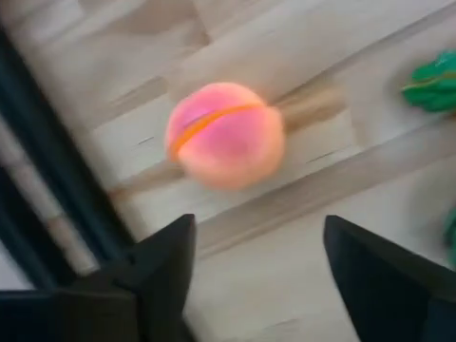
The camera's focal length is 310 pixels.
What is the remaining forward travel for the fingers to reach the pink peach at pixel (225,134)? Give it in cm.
3.5 cm
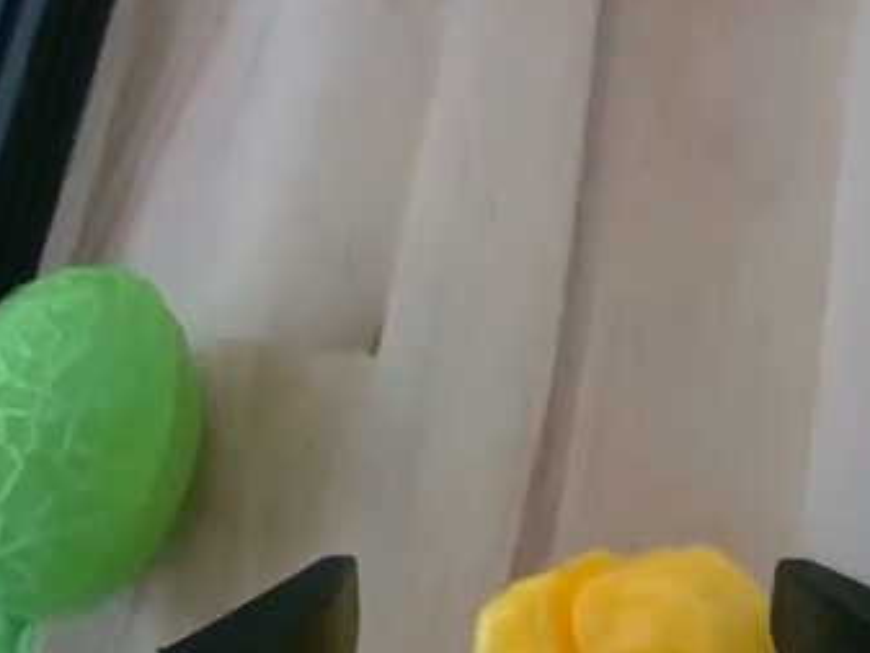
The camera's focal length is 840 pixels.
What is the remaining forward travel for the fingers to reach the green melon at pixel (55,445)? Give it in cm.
3.8 cm
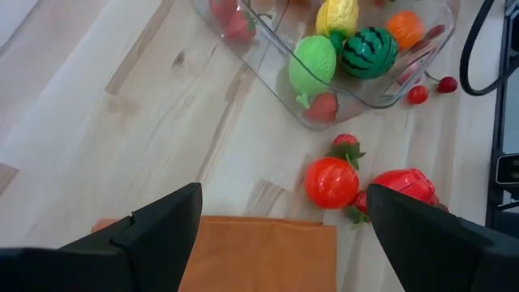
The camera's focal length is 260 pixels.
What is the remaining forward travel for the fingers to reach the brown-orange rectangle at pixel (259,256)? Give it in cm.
11.0 cm
